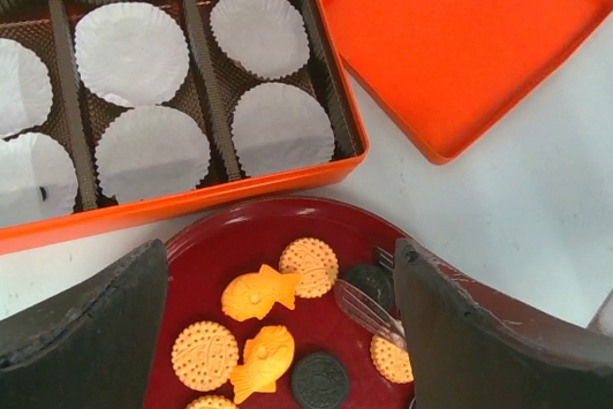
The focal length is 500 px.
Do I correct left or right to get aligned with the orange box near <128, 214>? Left.
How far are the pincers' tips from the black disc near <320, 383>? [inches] 10.1 in.
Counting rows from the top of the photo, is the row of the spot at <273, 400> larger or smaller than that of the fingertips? Larger.
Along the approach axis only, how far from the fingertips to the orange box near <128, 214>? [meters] 0.126 m.
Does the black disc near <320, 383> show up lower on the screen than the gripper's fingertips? Yes.
